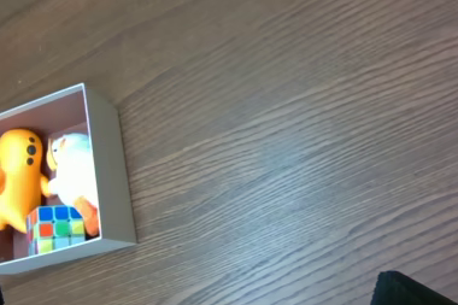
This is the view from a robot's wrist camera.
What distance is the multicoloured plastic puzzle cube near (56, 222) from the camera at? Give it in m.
0.470m
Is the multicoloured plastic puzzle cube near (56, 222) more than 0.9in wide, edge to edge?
Yes
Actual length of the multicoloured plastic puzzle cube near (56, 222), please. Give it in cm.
7.4cm
